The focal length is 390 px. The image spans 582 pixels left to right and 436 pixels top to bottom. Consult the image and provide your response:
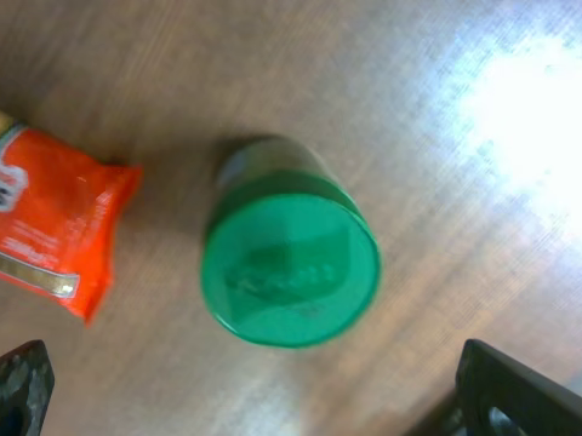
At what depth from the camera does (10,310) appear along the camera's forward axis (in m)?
0.23

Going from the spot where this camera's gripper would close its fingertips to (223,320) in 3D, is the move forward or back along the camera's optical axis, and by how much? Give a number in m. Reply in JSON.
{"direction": "forward", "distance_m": 0.051}

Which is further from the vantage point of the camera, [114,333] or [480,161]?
[114,333]

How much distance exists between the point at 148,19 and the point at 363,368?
0.25 meters

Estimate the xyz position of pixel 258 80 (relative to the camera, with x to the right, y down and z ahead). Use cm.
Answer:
(-1.6, -6.7, 19.2)

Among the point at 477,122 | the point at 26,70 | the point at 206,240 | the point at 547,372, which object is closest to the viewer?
the point at 206,240

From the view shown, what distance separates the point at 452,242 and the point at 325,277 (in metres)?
0.13

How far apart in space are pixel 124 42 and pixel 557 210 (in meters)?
0.25

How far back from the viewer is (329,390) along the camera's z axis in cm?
28.3

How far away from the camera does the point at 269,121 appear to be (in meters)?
0.20

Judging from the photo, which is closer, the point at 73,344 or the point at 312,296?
the point at 312,296

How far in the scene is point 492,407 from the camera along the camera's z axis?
8.5cm

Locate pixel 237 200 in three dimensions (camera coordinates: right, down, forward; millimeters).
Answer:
(-19, -6, 135)

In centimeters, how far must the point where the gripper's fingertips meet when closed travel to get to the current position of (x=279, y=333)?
5.7

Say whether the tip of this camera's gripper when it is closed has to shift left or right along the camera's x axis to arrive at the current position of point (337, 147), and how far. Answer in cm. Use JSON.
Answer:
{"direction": "right", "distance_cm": 3.3}

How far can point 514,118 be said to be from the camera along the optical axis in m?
0.21

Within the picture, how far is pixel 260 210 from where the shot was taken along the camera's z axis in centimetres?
12.9

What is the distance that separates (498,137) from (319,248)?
140mm

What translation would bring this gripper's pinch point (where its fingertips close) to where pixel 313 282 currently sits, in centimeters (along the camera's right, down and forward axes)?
(1.6, -1.1, 4.8)

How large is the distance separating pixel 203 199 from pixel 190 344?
4.05 inches

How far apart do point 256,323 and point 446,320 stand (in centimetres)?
16.8

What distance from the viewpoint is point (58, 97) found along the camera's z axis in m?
0.18

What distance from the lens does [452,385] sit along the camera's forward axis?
11.57 inches

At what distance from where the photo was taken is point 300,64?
0.627ft

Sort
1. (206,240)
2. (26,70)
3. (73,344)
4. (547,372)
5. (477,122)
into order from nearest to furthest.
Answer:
(206,240) → (26,70) → (477,122) → (73,344) → (547,372)

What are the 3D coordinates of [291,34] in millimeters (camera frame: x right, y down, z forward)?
(0, -87, 185)

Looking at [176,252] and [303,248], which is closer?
[303,248]
